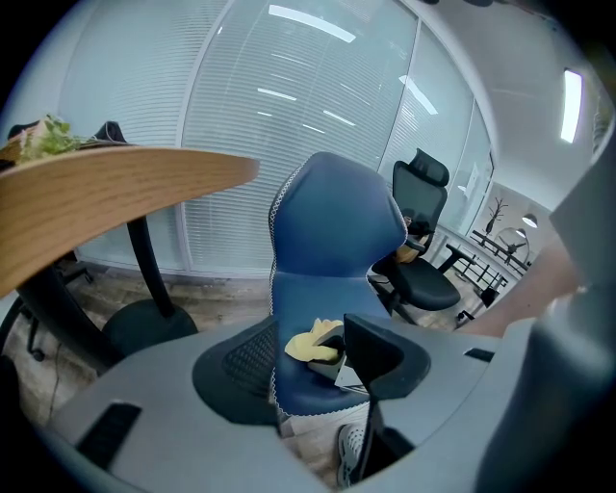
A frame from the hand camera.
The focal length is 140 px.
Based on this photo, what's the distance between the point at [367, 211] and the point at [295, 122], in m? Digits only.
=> 0.536
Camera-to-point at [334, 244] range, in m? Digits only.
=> 0.439
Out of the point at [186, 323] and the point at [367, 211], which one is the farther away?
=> point at [186, 323]
